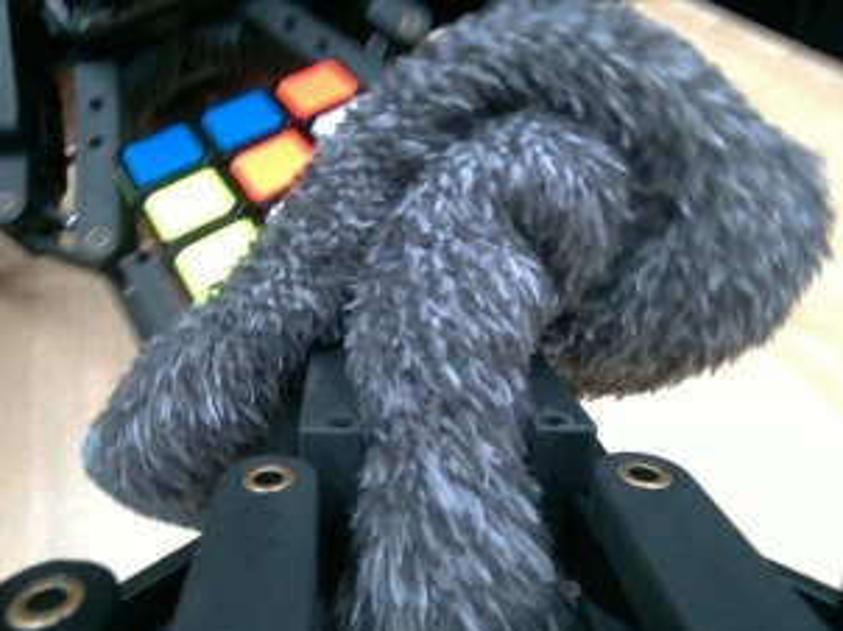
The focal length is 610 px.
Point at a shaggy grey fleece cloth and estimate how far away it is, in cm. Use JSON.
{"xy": [554, 202], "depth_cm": 7.6}
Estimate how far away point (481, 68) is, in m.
0.079
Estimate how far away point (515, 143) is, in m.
0.077
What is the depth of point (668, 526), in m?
0.061
